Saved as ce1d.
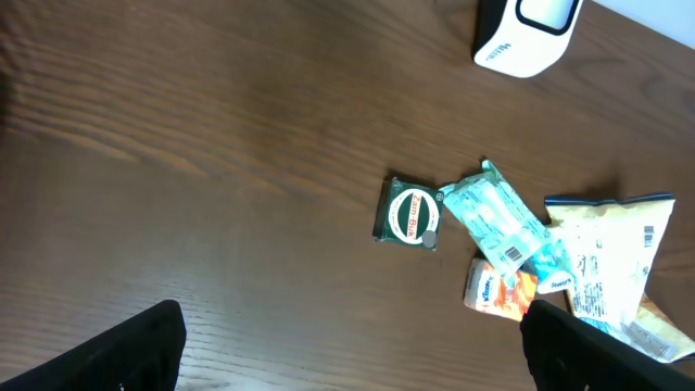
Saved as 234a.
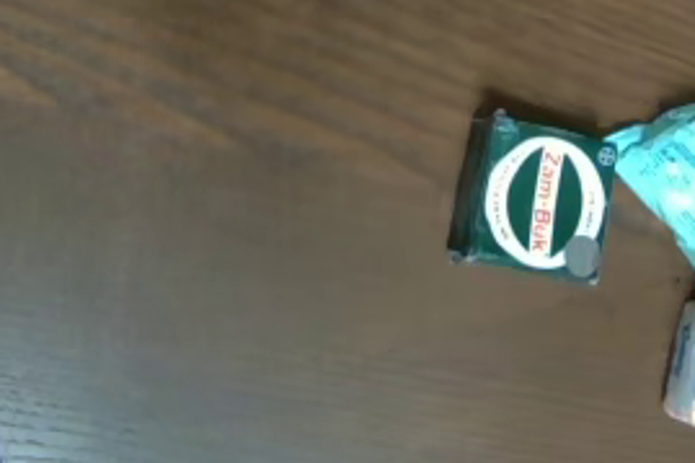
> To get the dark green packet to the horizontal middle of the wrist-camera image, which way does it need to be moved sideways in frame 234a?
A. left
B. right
A. left
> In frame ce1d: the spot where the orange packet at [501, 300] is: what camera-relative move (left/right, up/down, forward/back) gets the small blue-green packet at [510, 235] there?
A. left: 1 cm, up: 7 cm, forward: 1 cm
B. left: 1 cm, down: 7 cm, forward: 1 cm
B. left: 1 cm, down: 7 cm, forward: 1 cm
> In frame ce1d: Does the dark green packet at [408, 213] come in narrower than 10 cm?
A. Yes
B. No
A. Yes
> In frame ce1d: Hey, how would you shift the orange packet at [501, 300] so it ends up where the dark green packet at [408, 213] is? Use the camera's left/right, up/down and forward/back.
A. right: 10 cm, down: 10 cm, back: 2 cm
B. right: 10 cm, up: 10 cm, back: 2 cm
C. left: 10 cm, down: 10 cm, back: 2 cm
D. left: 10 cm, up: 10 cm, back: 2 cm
D. left: 10 cm, up: 10 cm, back: 2 cm
